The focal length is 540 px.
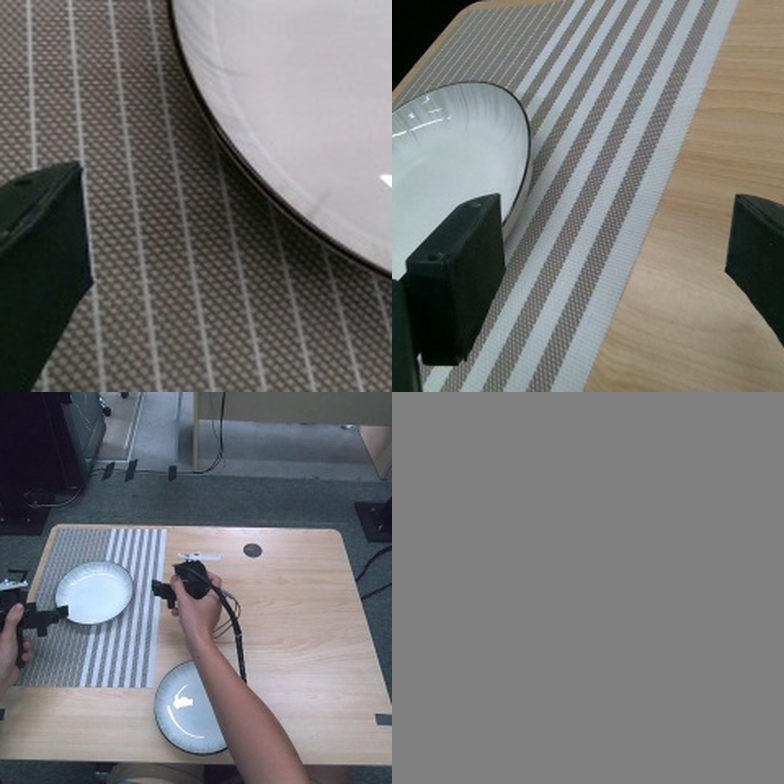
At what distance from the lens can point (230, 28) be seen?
0.542 feet

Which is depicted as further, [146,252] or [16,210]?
[146,252]

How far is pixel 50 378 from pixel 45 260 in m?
0.06

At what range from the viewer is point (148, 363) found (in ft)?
0.45

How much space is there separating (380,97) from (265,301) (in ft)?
0.27

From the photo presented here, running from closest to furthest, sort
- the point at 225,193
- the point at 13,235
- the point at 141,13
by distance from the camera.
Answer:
the point at 13,235, the point at 225,193, the point at 141,13

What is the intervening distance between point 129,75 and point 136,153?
28mm

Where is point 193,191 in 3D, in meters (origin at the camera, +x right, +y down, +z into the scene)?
(0.000, -0.002, 0.155)

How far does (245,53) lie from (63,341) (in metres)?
0.10

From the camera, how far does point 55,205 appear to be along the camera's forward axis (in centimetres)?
8.6

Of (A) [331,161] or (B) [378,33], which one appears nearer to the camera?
(A) [331,161]

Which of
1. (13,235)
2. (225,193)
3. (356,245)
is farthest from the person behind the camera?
(225,193)

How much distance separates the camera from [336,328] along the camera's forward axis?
0.472 feet

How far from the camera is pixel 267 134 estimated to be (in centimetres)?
15.4

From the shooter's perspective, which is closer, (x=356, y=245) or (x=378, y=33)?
(x=356, y=245)

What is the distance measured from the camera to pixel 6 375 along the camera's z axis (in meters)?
0.07

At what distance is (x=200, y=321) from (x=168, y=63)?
8.1 centimetres

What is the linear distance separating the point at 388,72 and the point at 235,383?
0.12 meters

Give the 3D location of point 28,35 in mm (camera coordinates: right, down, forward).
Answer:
(-51, -50, 170)

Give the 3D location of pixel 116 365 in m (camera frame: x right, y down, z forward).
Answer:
(-0.018, 0.041, 0.136)

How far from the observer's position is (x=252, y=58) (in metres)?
0.17

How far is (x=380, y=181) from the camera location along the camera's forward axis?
158 mm

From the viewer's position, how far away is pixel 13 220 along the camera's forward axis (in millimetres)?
78
